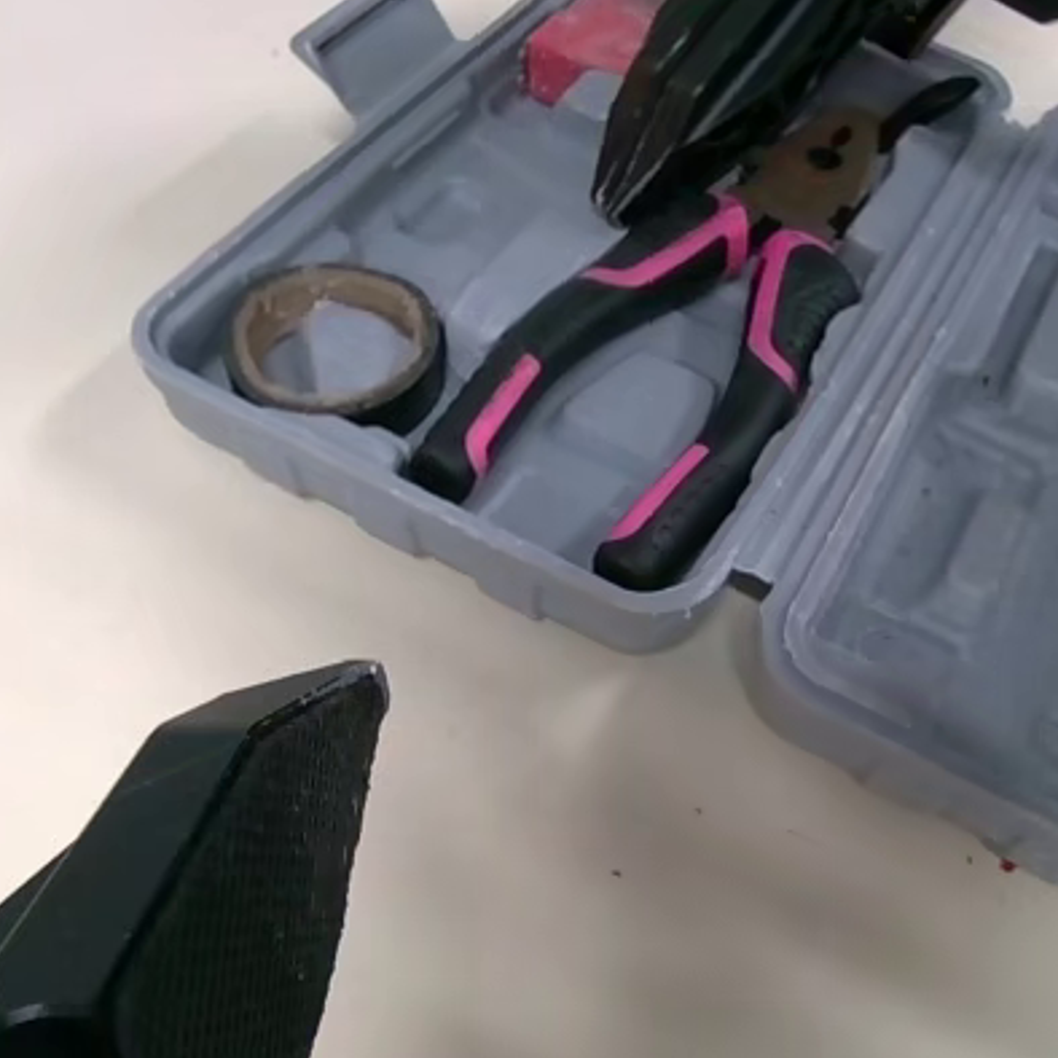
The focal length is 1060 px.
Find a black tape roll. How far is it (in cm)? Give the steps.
Location: (277, 307)
Edge pixels: (233, 321), (444, 363)
Apparent size = sqrt((444 - 233)^2 + (363 - 321)^2) = 215 px
Real size: about 4.2 cm
Depth = focal length * real size / apparent size = 1060 * 4.2 / 215 = 20.7 cm
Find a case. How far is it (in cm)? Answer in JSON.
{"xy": [962, 535], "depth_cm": 20.5}
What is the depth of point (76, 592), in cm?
18.5
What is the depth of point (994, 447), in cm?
21.6
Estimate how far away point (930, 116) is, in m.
0.257
